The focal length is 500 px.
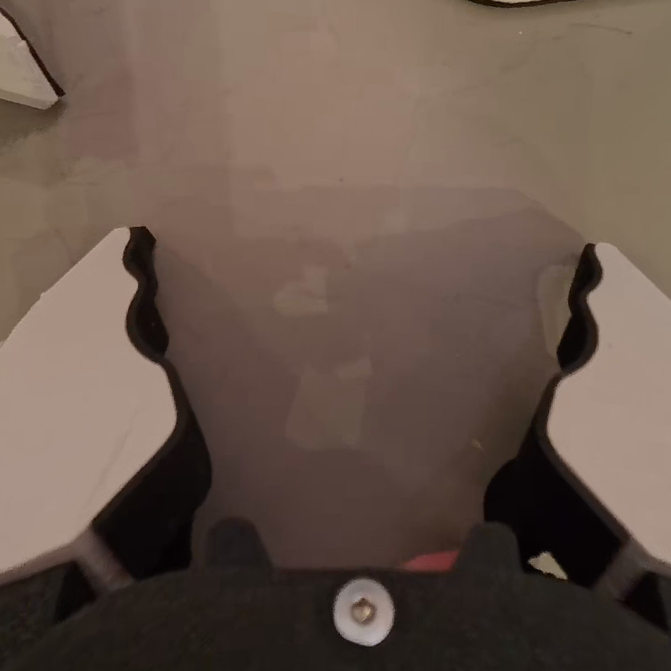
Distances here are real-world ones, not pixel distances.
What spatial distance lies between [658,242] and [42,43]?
18.7 cm

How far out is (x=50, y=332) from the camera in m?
0.092

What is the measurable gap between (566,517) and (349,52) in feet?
0.429

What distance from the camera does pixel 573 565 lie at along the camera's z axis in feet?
0.232

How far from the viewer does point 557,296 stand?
134mm

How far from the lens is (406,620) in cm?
5.3

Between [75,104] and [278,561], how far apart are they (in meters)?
0.138

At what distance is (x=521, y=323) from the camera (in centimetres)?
13.5

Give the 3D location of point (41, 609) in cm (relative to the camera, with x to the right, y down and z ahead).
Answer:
(-3.0, 2.8, 5.8)

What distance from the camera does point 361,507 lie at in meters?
0.136

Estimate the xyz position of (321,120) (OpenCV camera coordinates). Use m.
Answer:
(-0.003, -0.063, 0.137)

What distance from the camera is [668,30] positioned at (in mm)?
134

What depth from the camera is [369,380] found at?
0.136 m

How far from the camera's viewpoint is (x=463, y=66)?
0.446 ft

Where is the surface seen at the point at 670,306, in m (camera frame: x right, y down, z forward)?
(0.066, -0.006, 0.094)
